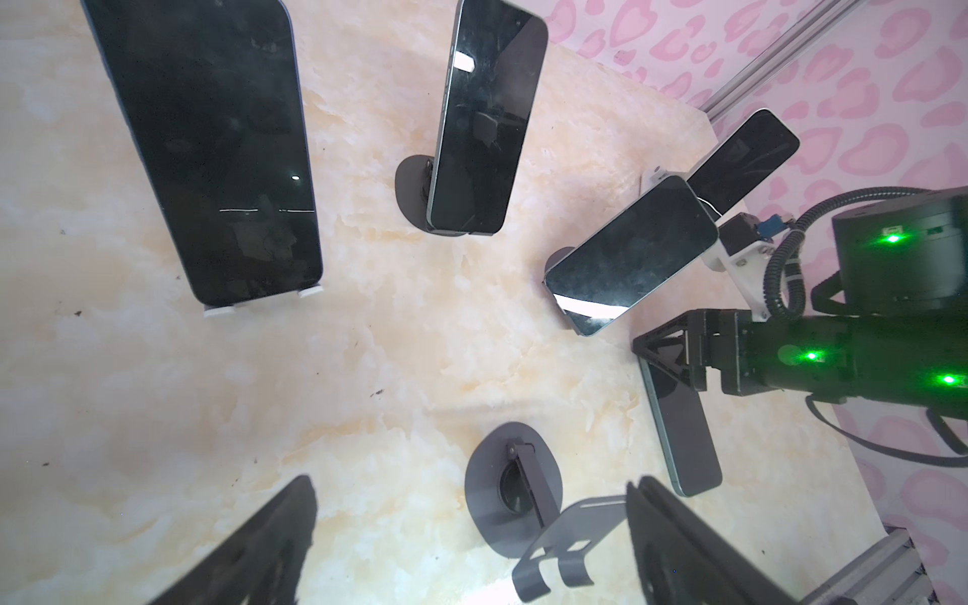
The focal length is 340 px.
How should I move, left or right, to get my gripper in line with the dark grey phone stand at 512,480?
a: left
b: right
b

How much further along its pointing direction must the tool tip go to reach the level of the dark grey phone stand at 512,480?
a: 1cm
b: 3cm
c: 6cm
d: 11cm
d

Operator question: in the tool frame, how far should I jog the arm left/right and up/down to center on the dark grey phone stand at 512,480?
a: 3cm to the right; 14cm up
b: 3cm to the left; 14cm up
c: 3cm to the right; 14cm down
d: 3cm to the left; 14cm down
c

